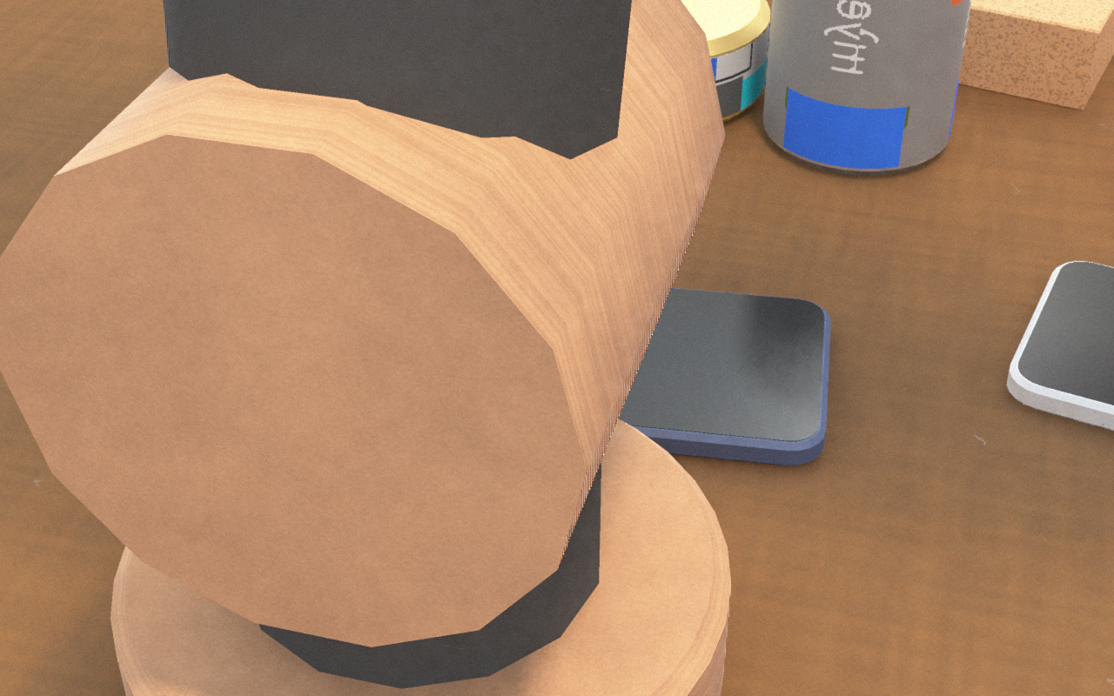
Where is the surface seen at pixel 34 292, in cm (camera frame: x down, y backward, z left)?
(-0.9, -25.9, 8.5)

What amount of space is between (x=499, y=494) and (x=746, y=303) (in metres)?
0.23

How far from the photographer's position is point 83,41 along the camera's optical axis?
0.64 m

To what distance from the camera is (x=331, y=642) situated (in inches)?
12.47

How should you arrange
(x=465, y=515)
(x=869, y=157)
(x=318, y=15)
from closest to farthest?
(x=318, y=15), (x=465, y=515), (x=869, y=157)

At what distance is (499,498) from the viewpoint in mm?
257

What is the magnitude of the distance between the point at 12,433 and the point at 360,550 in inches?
8.00

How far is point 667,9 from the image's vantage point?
31.4 cm

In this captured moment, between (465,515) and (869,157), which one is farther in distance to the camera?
(869,157)

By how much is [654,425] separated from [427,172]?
0.20 metres

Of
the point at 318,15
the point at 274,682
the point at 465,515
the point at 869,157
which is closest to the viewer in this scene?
the point at 318,15

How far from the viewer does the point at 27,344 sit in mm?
267

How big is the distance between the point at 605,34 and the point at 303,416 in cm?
7.9

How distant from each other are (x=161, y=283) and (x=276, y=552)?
56 millimetres

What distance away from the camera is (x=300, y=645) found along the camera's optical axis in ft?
1.06

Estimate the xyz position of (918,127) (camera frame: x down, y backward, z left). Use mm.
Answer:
(-74, -539, -122)

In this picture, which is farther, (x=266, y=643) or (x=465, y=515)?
(x=266, y=643)

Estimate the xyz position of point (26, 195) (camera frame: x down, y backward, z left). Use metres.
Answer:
(-0.052, -0.543, 0.180)

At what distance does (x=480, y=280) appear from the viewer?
23.3 centimetres

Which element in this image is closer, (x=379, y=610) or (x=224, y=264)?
(x=224, y=264)

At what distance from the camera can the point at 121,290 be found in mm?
254

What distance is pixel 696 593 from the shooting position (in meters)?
0.34
